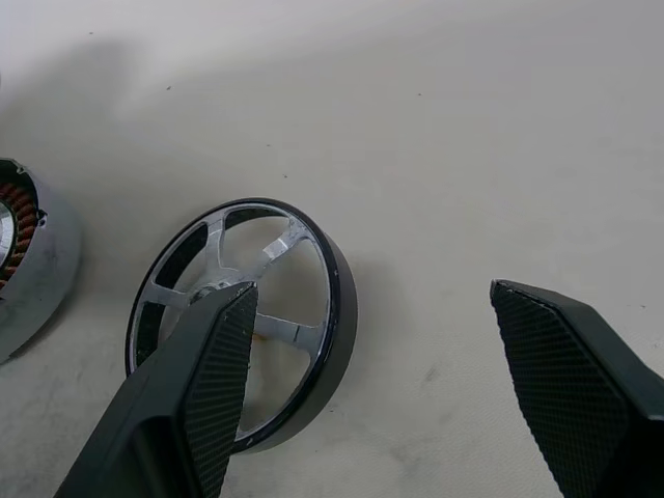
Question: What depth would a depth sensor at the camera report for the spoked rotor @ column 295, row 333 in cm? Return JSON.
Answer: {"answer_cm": 11.9}

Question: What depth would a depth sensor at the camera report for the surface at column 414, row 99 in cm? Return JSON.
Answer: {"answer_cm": 19.8}

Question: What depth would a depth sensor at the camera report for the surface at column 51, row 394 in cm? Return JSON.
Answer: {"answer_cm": 15.5}

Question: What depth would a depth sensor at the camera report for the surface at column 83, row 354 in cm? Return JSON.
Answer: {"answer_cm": 16.1}

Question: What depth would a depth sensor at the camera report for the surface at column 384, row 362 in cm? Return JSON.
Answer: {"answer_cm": 14.3}

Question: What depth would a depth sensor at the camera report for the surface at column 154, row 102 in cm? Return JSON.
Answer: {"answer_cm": 22.2}

